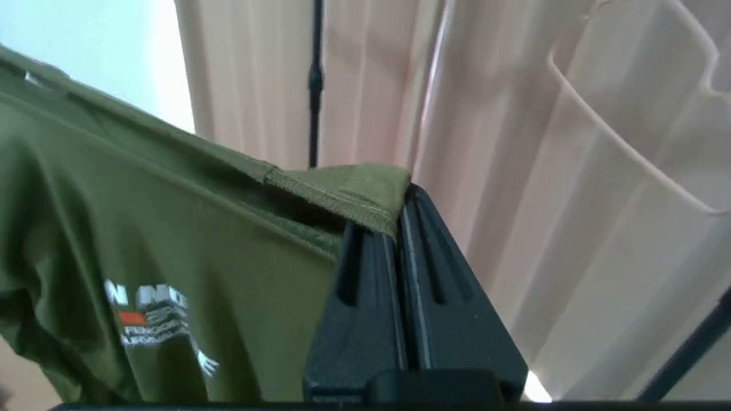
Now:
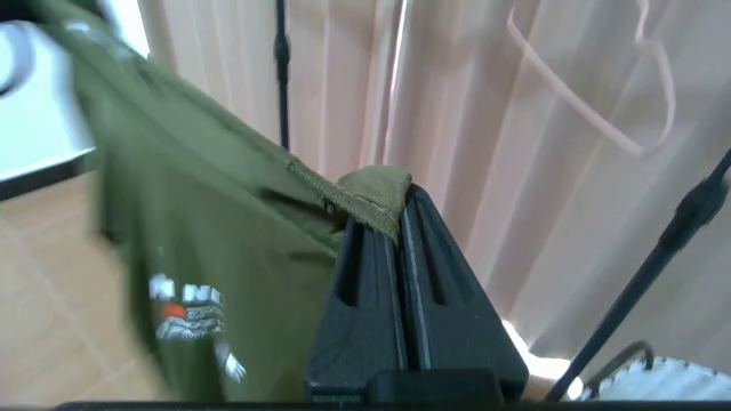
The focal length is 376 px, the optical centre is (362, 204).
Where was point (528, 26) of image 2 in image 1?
[566, 65]
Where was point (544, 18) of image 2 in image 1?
[583, 55]
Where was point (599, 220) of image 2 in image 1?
[641, 264]
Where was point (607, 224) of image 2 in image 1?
[650, 268]
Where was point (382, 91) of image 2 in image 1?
[413, 123]
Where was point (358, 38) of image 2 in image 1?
[391, 70]
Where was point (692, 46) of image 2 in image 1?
out of view
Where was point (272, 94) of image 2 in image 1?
[303, 122]
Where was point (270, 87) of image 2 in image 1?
[301, 115]
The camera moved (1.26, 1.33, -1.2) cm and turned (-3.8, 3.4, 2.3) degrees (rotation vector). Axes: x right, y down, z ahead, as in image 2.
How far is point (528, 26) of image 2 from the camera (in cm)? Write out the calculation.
Match in image 1: (566, 65)
Lens distortion: small
Corrected for the turn = (566, 65) rotated by (3.8, -3.4, -2.3) degrees = (537, 33)
Shift in x = 537 - 528 = 9 px, too small to triangulate
Estimated depth: about 68.7 cm
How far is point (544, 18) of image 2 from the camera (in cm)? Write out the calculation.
Match in image 1: (583, 55)
Lens distortion: small
Corrected for the turn = (583, 55) rotated by (3.8, -3.4, -2.3) degrees = (553, 22)
Shift in x = 553 - 544 = 9 px, too small to triangulate
Estimated depth: about 67.1 cm
